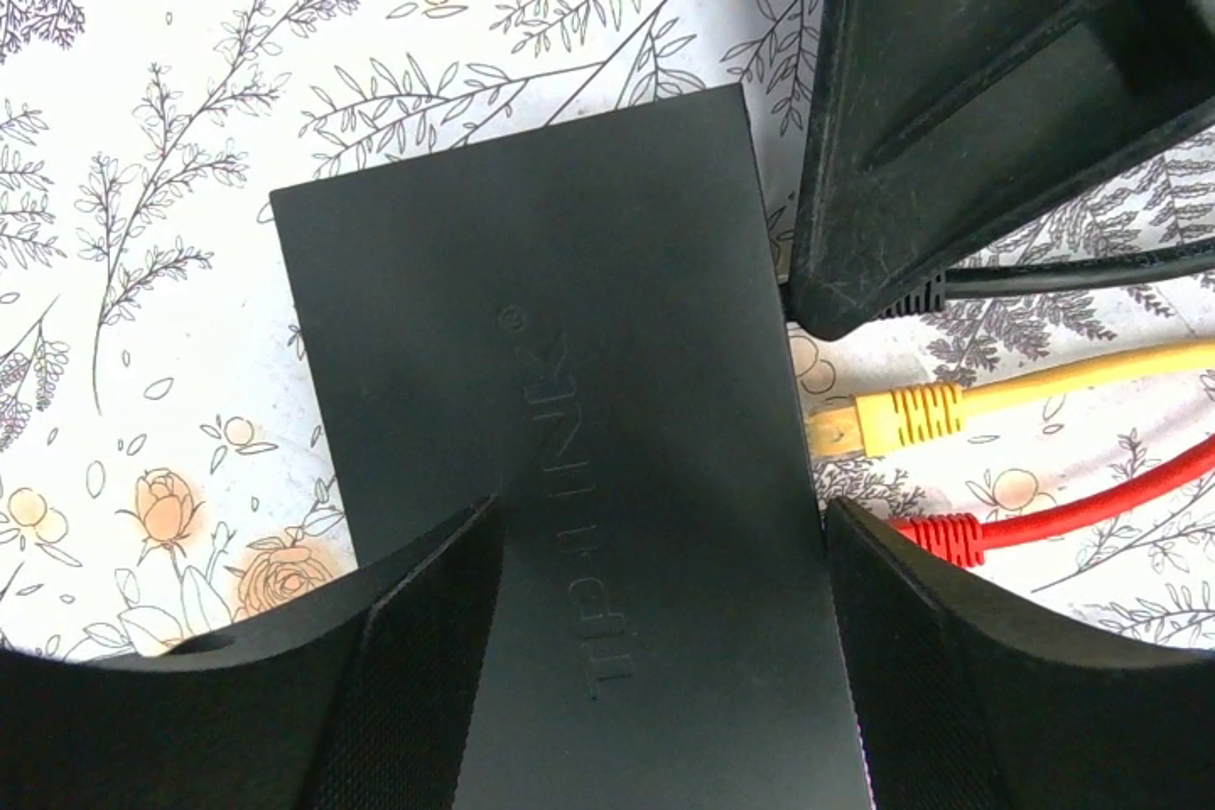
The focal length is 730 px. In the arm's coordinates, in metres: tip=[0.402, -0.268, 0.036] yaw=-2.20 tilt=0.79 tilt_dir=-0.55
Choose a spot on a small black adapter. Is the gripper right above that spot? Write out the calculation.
Small black adapter: at (532, 270)
Going straight down, the gripper lands at: (666, 504)
Error right in the image ≈ -0.027 m
Error up in the image ≈ 0.047 m
Image right, in the arm's axes = (cos(yaw), sin(yaw)) = (cos(-2.20), sin(-2.20)) = (-0.589, -0.808)
Image up, in the arm's axes = (-sin(yaw), cos(yaw)) = (0.808, -0.589)
Move = error right · image right + error up · image up = -0.027 · (-0.589, -0.808) + 0.047 · (0.808, -0.589) = (0.054, -0.006) m
New position = tip + move = (0.402, -0.268) + (0.054, -0.006) = (0.456, -0.274) m
Length of the move = √(0.054² + (-0.006)²) = 0.054 m
Lined up (within 0.02 m)? 0.054 ≥ 0.02, so no
